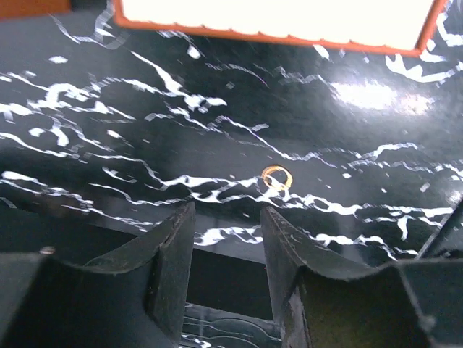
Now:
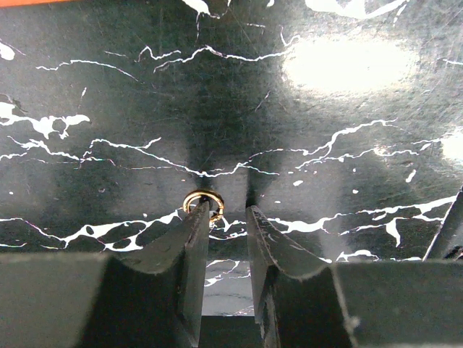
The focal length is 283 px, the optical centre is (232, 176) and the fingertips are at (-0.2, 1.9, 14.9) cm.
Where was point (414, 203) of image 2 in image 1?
[421, 207]
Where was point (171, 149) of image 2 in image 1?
[270, 134]
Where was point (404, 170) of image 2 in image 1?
[421, 182]
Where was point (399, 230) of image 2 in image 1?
[408, 227]
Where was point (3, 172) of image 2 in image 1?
[149, 125]
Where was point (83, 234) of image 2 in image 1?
[181, 182]
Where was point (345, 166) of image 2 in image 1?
[382, 171]
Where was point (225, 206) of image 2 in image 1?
[292, 182]
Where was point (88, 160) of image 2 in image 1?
[212, 130]
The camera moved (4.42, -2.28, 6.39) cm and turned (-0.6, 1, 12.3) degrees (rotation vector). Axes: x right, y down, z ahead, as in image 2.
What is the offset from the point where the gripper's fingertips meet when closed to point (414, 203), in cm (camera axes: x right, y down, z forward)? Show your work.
Match in image 1: (421, 207)
Lens distortion: small
With the camera's turn undone = (421, 207) rotated by (0.6, -1, -12.3) degrees = (416, 164)
Parallax in y = 164 − 203 = -39 px
Pixels from centre = 164 − 176 = -12 px
Depth = (focal length × move down − pixels from centre × move ahead) ÷ parallax = (283 × (-2.28) − (-12) × 6.39) ÷ (-39) = (-645.24 − (-76.68)) ÷ (-39) = -568.56 ÷ (-39) = 14.6 cm
Right of the camera = (x − centre x) × depth ÷ focal length = (414 − 232) × 14.6 ÷ 283 = 9.4 cm
Down from the camera = (y − centre y) × depth ÷ focal length = (203 − 176) × 14.6 ÷ 283 = 1.4 cm
From the fingertips = (right, down, depth) − fingertips = (9.4, 1.4, 14.6) − (-0.2, 1.9, 14.9) = (9.6, -0.5, -0.3) cm
Between the fingers? no
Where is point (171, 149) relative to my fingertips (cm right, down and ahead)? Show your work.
Match in image 1: (270, 134)
Lens distortion: small
With the camera's turn undone = (270, 134) rotated by (0.6, -1, -12.3) degrees = (255, 124)
Parallax in x = 255 − 171 = 84 px
Pixels from centre = 255 − 232 = 23 px
Depth = (focal length × move right − pixels from centre × move ahead) ÷ parallax = (283 × 4.42 − 23 × 6.39) ÷ 84 = (1250.86 − 146.97) ÷ 84 = 1103.89 ÷ 84 = 13.1 cm
Right of the camera = (x − centre x) × depth ÷ focal length = (171 − 232) × 13.1 ÷ 283 = -2.8 cm
Down from the camera = (y − centre y) × depth ÷ focal length = (149 − 176) × 13.1 ÷ 283 = -1.2 cm
From the fingertips = (right, down, depth) − fingertips = (-2.8, -1.2, 13.1) − (-0.2, 1.9, 14.9) = (-2.6, -3.1, -1.8) cm
Between the fingers? no
